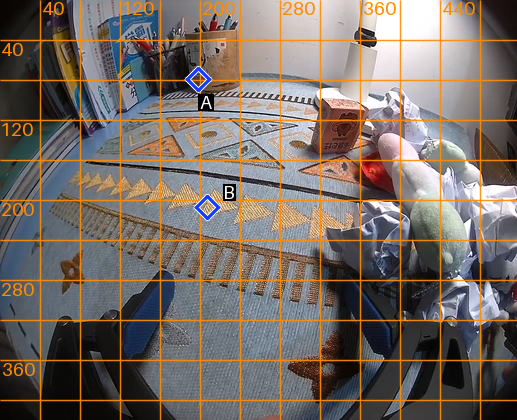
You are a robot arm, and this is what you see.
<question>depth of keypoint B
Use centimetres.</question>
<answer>approx. 15 cm</answer>
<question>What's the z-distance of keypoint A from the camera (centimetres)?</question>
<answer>approx. 28 cm</answer>
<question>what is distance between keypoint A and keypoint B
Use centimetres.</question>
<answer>approx. 28 cm</answer>
